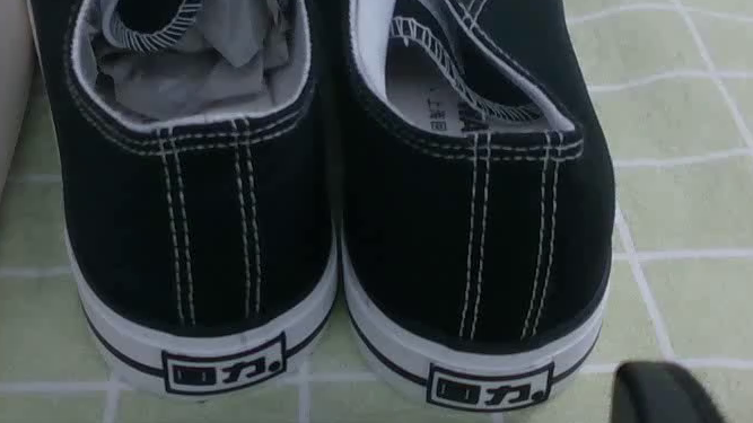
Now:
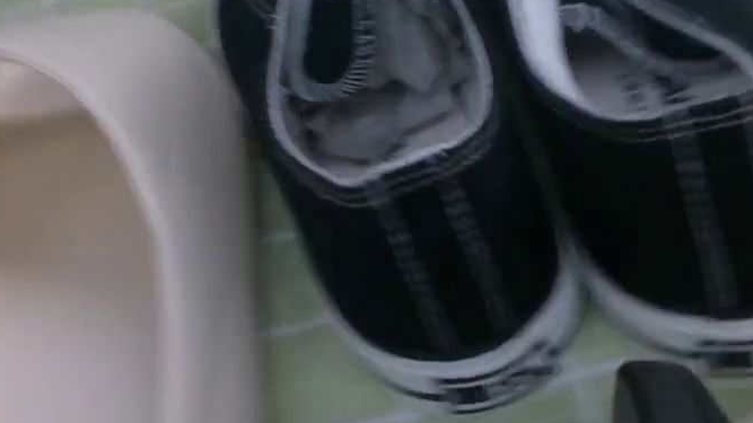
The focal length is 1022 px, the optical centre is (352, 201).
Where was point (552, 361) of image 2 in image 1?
[284, 359]
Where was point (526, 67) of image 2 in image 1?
[350, 60]
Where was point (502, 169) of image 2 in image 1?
[298, 152]
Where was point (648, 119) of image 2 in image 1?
[454, 137]
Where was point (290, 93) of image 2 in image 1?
[97, 32]
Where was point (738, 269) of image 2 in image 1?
[496, 303]
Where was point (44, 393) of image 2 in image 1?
out of view
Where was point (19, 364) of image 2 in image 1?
out of view
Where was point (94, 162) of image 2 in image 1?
out of view
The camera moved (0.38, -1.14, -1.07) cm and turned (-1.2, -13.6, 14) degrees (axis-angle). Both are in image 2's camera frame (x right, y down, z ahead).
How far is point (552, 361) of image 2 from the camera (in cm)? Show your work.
In image 1: (284, 359)
Lens distortion: small
Corrected for the turn = (284, 359) rotated by (1.2, 13.6, -14) degrees = (564, 322)
Disparity in y = 322 − 361 = -39 px
Pixels from centre = 322 − 201 = 121 px
Depth = (focal length × move down − pixels from centre × move ahead) ÷ disparity = (1022 × (-1.14) − 121 × (-1.07)) ÷ (-39) = (-1165.08 − (-129.47)) ÷ (-39) = -1035.61 ÷ (-39) = 26.6 cm
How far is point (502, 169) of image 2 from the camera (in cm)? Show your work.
In image 1: (298, 152)
Lens distortion: small
Corrected for the turn = (298, 152) rotated by (1.2, 13.6, -14) degrees = (527, 115)
Disparity in y = 115 − 169 = -54 px
Pixels from centre = 115 − 201 = -86 px
Depth = (focal length × move down − pixels from centre × move ahead) ÷ disparity = (1022 × (-1.14) − (-86) × (-1.07)) ÷ (-54) = (-1165.08 − 92.02) ÷ (-54) = -1257.1 ÷ (-54) = 23.3 cm
